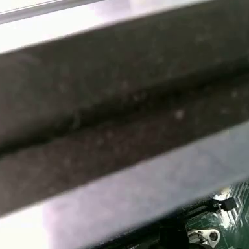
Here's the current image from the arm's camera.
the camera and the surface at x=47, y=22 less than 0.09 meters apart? No
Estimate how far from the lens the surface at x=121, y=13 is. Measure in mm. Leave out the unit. 214
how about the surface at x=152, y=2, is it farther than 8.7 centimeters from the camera Yes
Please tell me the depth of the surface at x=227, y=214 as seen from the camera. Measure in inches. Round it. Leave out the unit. 7
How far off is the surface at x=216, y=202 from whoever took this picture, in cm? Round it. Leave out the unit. 16
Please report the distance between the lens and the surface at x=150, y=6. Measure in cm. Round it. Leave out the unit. 21
